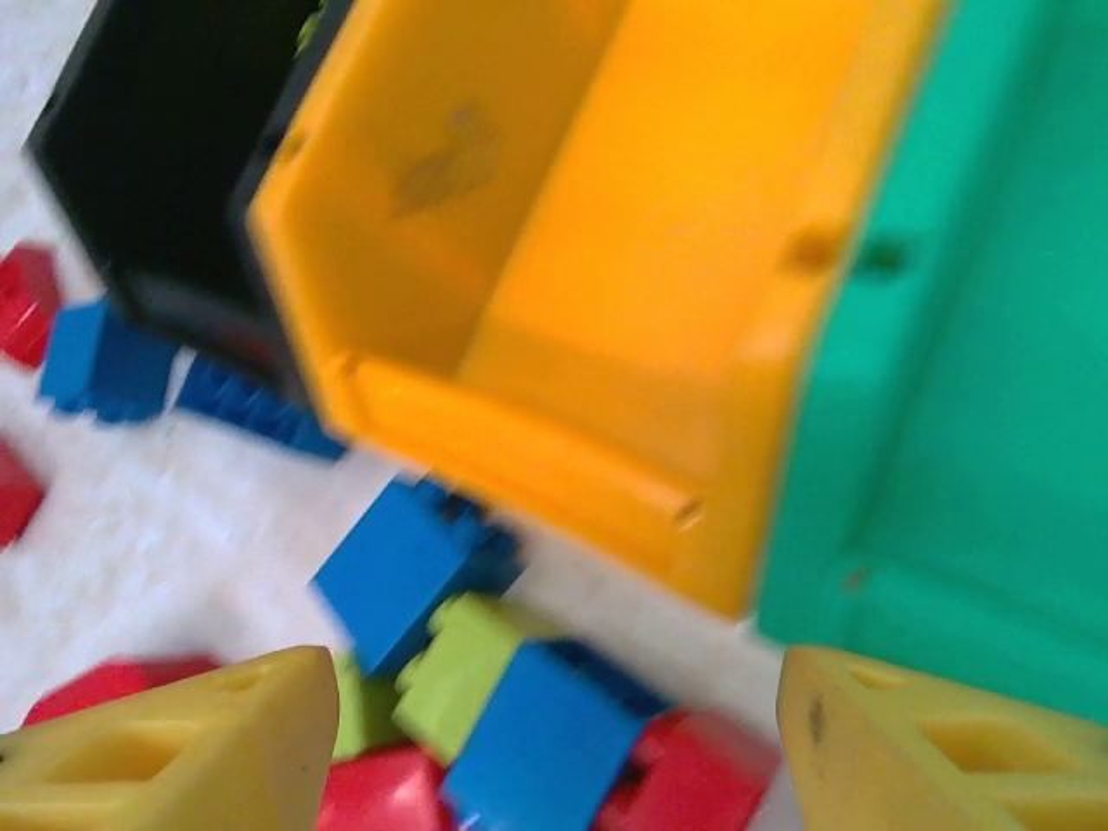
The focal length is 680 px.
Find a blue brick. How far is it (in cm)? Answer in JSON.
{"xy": [425, 546], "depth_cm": 16.7}
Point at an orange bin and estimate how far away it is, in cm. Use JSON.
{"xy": [551, 225], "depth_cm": 20.8}
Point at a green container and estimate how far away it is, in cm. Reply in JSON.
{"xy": [940, 546], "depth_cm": 14.3}
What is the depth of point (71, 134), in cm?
21.1
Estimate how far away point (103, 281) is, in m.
0.233
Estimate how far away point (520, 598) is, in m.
0.187
